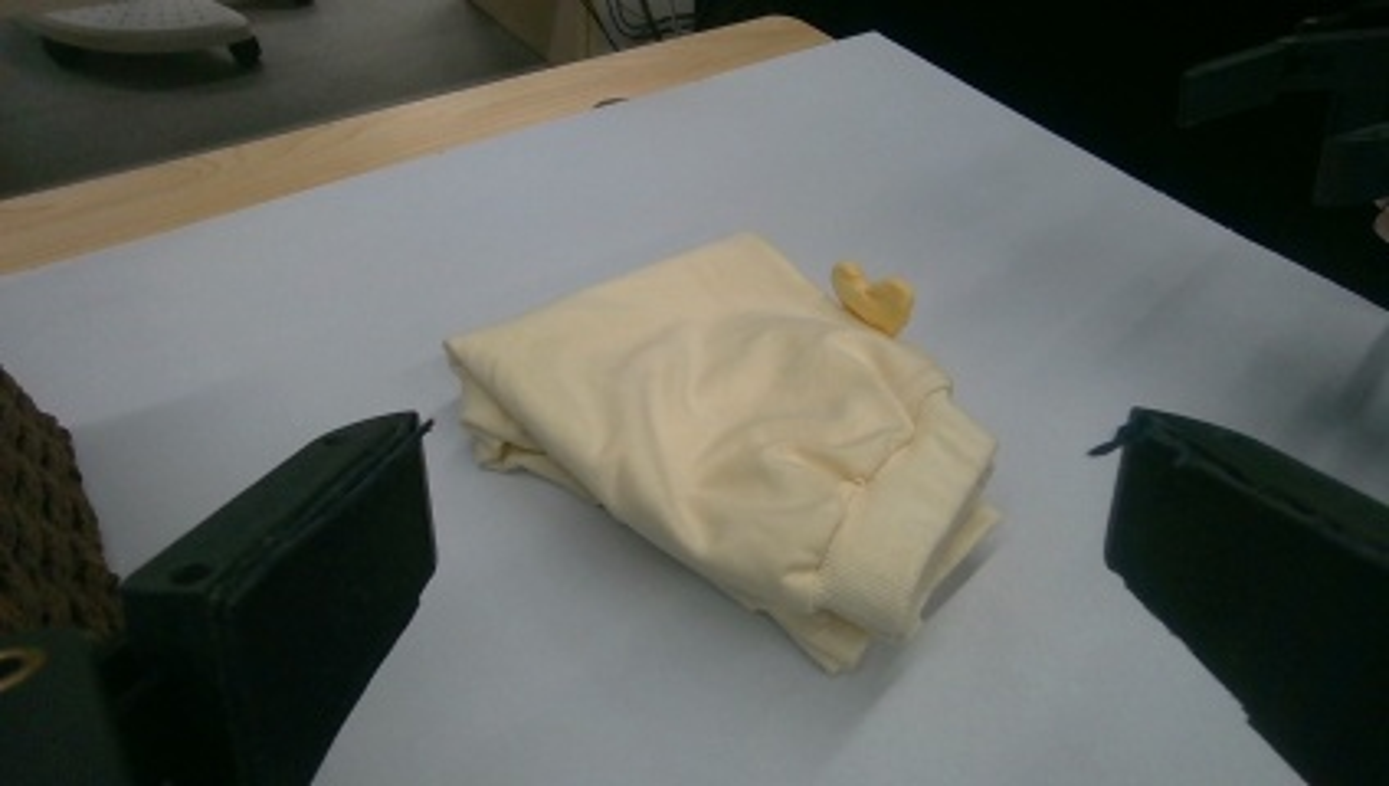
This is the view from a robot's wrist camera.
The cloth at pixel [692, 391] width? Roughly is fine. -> 0.19 m
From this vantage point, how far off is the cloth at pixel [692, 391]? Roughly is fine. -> 0.28 m
